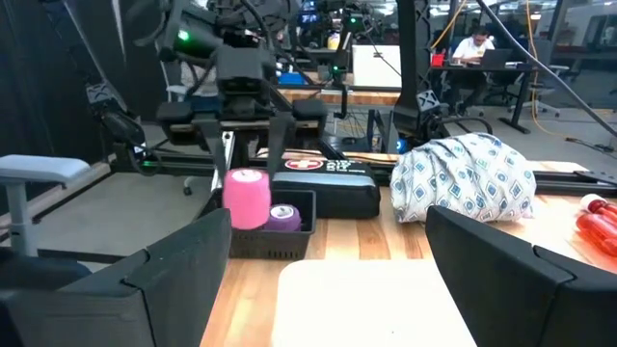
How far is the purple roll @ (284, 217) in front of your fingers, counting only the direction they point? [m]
0.261 m
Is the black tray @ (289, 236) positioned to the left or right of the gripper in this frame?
left
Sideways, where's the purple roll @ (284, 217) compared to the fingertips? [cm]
left 4.0 cm
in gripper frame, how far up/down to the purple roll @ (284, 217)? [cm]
down 14.1 cm
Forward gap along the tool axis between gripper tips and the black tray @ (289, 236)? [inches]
9.2 in
